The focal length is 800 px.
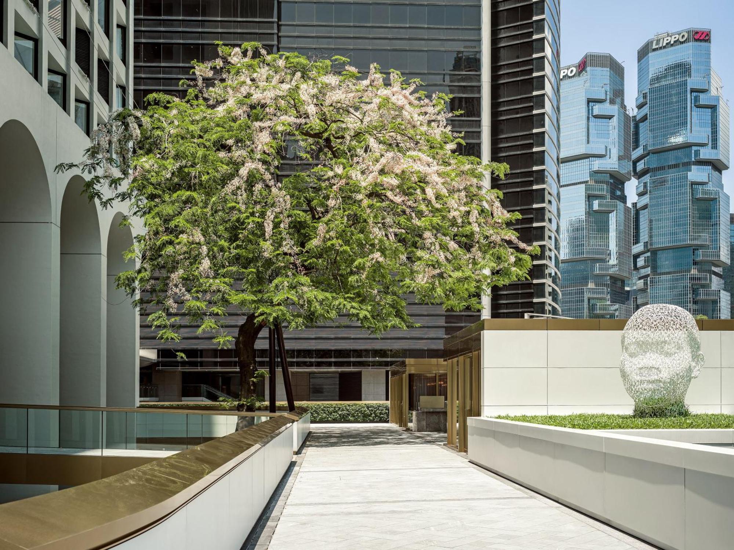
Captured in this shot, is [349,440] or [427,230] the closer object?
[427,230]

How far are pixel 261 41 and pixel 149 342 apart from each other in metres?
22.9

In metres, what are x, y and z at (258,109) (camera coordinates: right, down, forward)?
(-2.93, -4.46, 21.48)

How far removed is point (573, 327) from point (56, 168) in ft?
44.3

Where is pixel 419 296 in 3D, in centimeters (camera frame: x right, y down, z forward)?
(147, 59, 2228)

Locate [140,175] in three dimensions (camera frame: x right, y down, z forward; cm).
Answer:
(-579, -254, 2042)

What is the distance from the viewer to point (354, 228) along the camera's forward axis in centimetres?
2023

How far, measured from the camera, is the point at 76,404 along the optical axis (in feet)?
87.9

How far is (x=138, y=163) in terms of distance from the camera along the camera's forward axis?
20.3 m

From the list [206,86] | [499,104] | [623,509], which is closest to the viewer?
[623,509]

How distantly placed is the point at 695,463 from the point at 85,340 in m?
23.1

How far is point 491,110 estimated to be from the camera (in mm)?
69500

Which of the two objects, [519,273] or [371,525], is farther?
[519,273]

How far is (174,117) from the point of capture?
21.2 m

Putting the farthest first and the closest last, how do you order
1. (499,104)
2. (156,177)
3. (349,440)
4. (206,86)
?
1. (499,104)
2. (206,86)
3. (349,440)
4. (156,177)

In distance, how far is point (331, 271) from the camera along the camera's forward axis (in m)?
20.9

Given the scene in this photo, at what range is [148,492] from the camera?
3646 millimetres

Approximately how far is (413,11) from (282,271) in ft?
147

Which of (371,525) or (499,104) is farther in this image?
(499,104)

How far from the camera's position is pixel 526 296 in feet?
228

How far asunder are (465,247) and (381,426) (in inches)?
479

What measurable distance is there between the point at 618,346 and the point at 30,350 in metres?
14.1

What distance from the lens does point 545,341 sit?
16.2 metres
